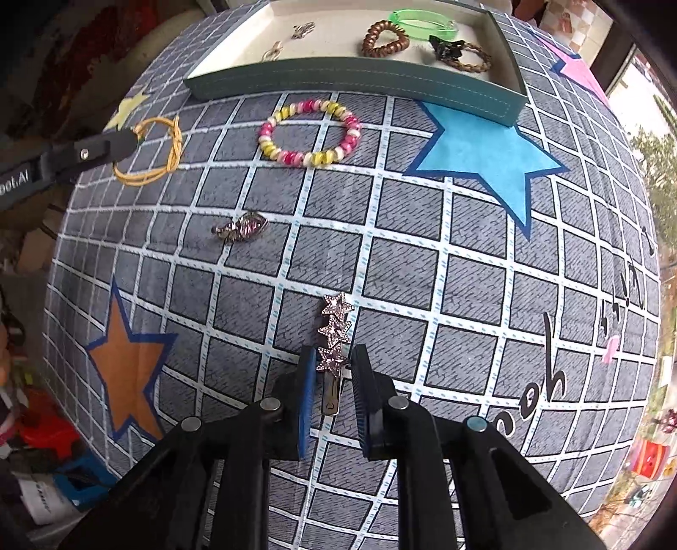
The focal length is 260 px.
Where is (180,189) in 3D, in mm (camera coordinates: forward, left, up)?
(172, 121, 79)

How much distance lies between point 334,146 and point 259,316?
0.387 ft

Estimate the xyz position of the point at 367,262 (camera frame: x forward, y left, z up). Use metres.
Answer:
(0.139, -0.019, 0.014)

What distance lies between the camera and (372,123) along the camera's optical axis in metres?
0.151

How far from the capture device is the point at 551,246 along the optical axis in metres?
0.120

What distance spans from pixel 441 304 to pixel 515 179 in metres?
0.103

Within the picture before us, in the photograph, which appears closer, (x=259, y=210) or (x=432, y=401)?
(x=432, y=401)

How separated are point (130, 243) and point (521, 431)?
0.326 metres

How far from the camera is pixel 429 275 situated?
132 millimetres

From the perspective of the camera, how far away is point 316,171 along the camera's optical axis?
5.97 inches

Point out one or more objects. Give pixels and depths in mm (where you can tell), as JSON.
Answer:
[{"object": "star hair clip", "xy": [334, 334], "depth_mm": 133}, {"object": "purple brooch", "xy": [241, 227], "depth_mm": 149}, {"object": "counter", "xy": [423, 275], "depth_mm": 133}, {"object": "beaded bracelet", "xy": [311, 132]}, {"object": "yellow tie", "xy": [148, 150]}, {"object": "tray", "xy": [351, 83], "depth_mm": 149}]

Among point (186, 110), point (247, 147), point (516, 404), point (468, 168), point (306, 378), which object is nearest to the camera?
point (306, 378)

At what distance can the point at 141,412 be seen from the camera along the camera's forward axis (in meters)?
0.155

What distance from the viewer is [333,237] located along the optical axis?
0.144m

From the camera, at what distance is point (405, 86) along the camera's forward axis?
0.451ft

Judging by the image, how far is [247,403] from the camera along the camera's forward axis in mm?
141

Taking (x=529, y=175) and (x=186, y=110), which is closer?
(x=529, y=175)

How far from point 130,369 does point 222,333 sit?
0.354 feet
